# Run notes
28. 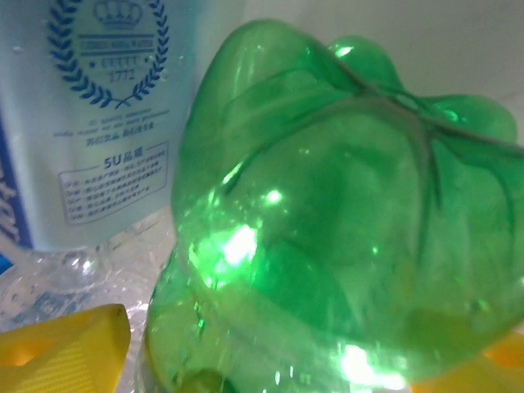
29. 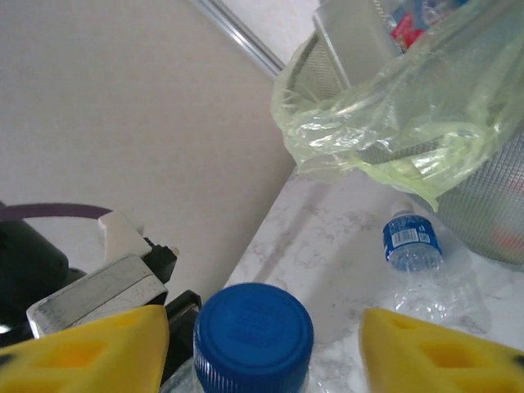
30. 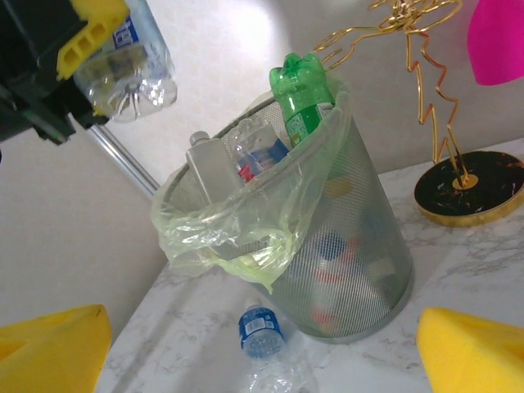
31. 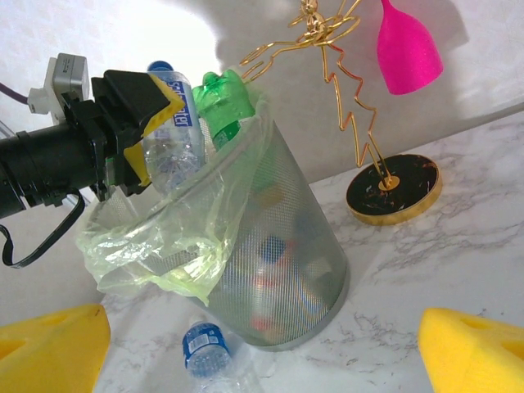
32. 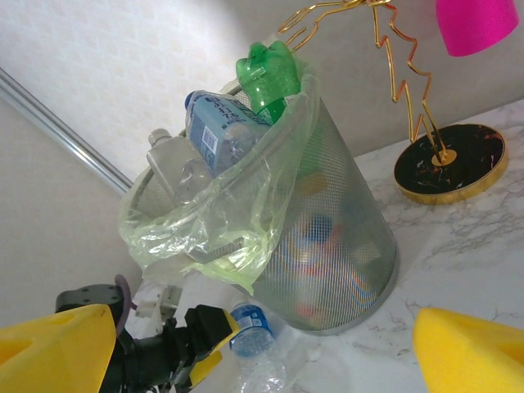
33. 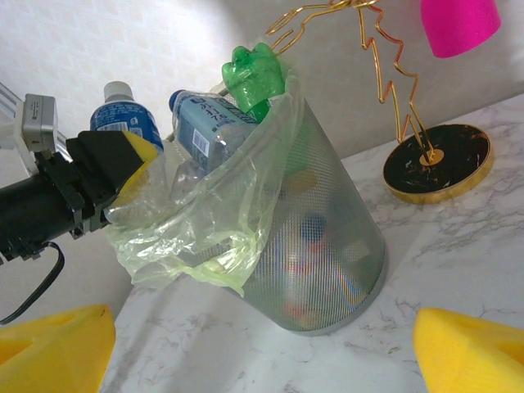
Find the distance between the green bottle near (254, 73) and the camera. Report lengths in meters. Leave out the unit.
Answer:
0.317
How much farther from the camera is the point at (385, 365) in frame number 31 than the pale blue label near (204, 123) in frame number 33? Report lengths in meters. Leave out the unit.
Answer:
0.080
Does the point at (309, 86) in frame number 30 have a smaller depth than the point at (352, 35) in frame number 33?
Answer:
Yes
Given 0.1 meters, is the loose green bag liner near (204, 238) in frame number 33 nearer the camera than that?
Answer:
No
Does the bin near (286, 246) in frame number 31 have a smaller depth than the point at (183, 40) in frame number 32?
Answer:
Yes
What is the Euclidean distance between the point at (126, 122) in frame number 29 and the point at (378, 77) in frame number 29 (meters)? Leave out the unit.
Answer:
0.701
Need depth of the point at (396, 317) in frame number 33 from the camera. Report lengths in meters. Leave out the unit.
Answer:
0.390
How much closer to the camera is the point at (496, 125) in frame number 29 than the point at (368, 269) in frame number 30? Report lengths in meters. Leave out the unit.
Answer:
0.193
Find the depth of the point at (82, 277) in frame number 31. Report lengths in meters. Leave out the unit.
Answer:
0.902
